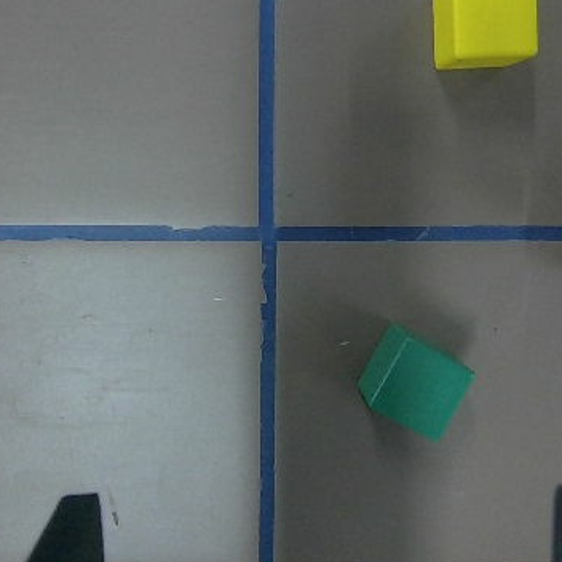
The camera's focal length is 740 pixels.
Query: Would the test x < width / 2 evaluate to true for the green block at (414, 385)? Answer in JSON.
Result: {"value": "no"}
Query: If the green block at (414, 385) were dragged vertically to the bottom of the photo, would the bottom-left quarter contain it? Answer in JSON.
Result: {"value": "no"}
